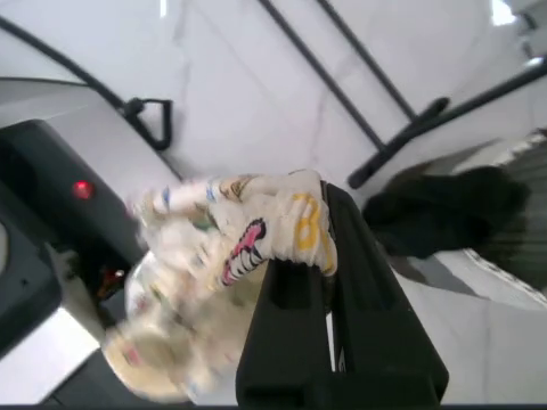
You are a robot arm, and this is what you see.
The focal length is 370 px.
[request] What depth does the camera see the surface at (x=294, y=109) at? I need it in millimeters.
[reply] That's 953 millimeters.
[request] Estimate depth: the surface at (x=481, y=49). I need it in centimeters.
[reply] Somewhere near 114.0 centimeters.
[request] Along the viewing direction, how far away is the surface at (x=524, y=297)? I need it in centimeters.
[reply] Around 55.8 centimeters.
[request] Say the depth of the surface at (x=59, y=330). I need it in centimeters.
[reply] 32.0 centimeters or so.
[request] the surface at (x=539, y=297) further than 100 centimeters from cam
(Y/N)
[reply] N.
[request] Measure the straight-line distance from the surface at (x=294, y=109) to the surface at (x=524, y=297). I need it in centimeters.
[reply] Roughly 65.2 centimeters.
